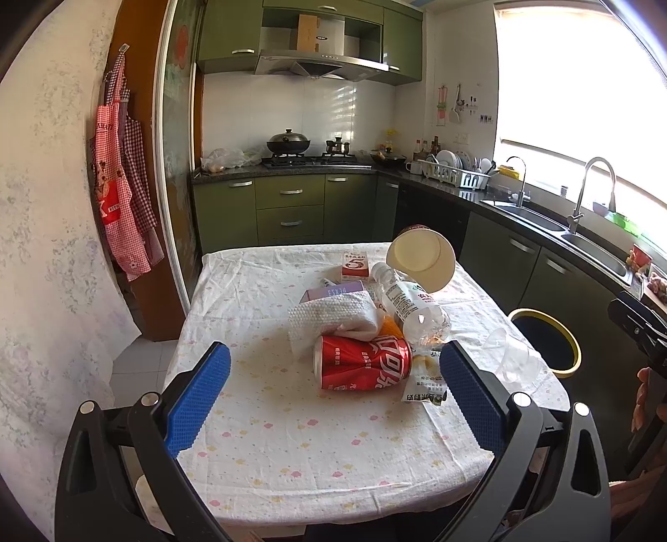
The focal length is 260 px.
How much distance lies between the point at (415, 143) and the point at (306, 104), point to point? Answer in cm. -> My estimate is 95.4cm.
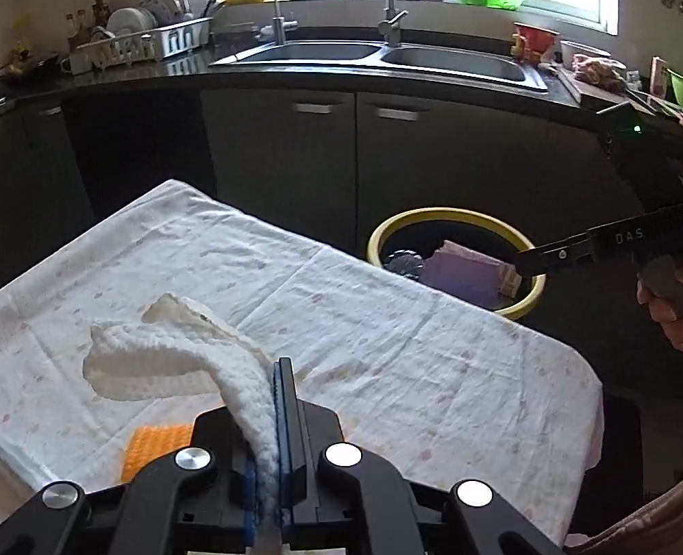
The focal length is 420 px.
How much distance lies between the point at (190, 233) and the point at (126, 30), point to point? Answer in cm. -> My estimate is 128.1cm.
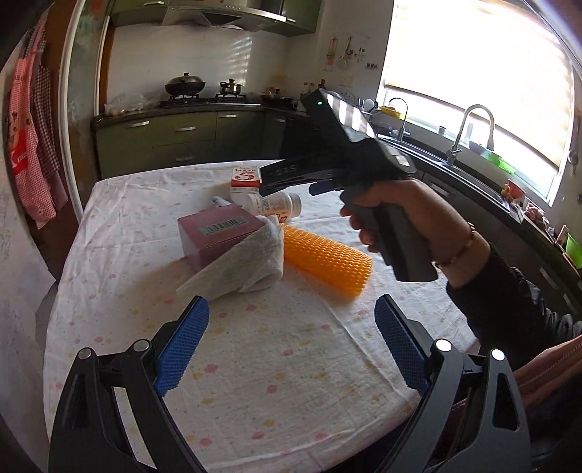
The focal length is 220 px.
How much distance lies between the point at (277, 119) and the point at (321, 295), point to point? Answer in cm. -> My estimate is 150.9cm.
